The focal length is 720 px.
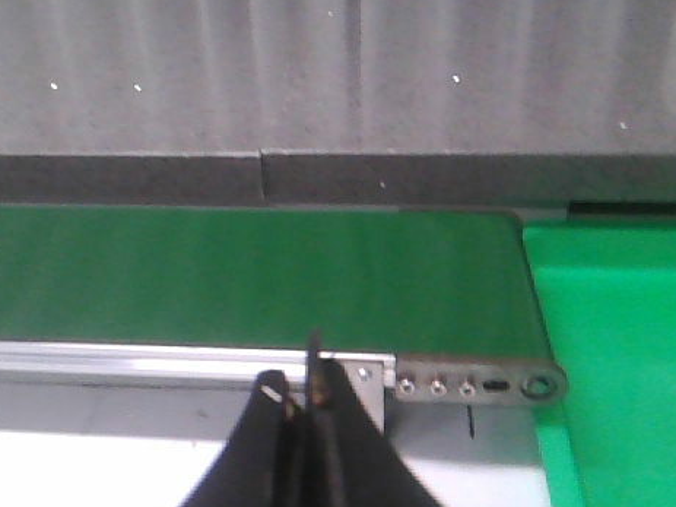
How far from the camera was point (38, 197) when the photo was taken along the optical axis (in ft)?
1.82

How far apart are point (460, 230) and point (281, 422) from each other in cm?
38.3

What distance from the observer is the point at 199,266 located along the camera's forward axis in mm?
438

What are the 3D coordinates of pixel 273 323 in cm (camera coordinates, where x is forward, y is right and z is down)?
(39.0, -3.5, 3.8)

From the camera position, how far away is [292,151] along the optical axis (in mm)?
523

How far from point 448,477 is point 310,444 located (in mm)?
315

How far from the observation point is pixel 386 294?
40.9cm

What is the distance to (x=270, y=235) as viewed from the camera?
18.26 inches

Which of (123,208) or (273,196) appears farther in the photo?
(273,196)

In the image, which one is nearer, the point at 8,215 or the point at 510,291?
the point at 510,291

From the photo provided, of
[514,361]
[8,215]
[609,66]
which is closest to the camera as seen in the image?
[514,361]

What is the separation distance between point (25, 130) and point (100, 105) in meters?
0.07

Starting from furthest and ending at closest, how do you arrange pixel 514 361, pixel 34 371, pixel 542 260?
pixel 542 260 → pixel 34 371 → pixel 514 361

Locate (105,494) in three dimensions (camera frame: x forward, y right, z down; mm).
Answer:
(383, -124, 128)

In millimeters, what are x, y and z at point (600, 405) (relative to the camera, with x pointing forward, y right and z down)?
(433, 151, 87)

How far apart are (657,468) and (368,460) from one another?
35.9cm

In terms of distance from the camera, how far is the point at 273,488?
79 millimetres

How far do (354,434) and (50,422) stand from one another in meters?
0.39

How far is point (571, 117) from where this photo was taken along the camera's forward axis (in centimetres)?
56.0

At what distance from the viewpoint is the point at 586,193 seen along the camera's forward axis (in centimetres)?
51.9

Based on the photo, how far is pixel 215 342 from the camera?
37.8cm

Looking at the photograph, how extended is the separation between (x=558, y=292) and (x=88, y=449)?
33.1 cm

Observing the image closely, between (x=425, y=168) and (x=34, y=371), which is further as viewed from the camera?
(x=425, y=168)
